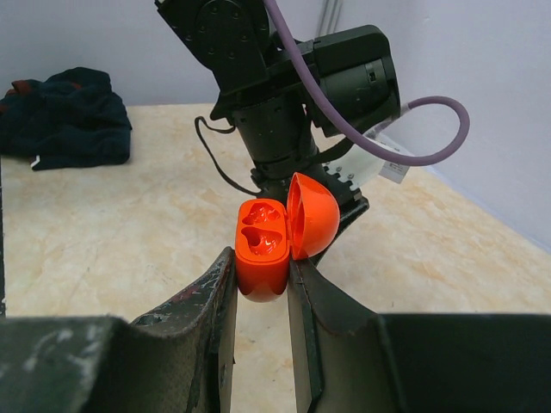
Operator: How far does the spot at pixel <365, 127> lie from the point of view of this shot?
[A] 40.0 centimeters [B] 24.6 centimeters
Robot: [B]
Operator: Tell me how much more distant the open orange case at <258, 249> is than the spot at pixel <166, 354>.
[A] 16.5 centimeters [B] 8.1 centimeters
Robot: [B]
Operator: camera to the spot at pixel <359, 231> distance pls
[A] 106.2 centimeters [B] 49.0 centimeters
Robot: [B]
